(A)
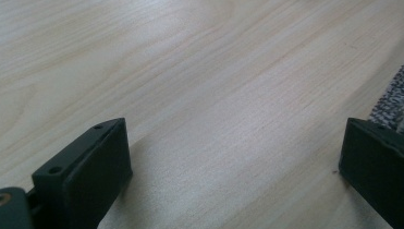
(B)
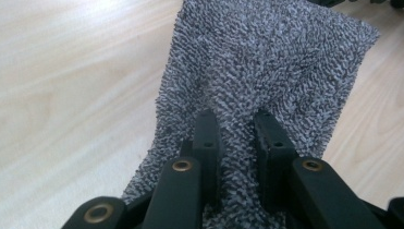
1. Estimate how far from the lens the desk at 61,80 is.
177 mm
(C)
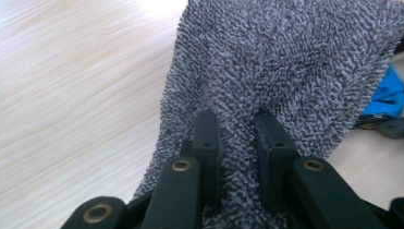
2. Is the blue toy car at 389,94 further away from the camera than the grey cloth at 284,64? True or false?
True
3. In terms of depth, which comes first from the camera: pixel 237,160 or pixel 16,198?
Pixel 237,160
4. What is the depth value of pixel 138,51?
235 mm
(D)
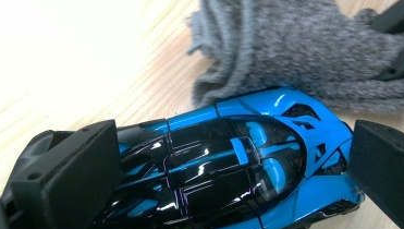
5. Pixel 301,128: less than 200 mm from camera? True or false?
True
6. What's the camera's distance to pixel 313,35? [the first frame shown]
135 mm
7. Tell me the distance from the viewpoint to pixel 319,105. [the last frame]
122 mm
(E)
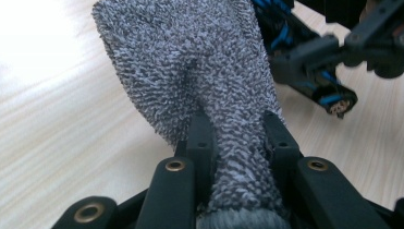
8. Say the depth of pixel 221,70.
104 mm
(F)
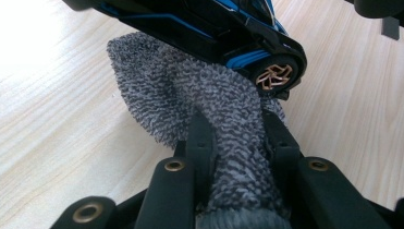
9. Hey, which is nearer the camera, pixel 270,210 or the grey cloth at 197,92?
Pixel 270,210
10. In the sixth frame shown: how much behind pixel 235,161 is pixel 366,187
98 mm
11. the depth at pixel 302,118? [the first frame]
111 mm
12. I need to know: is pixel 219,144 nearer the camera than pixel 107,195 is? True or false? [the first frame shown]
False
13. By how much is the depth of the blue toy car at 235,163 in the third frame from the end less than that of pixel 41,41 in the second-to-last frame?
144 mm
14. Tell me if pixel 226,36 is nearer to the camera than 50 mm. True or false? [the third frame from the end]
False
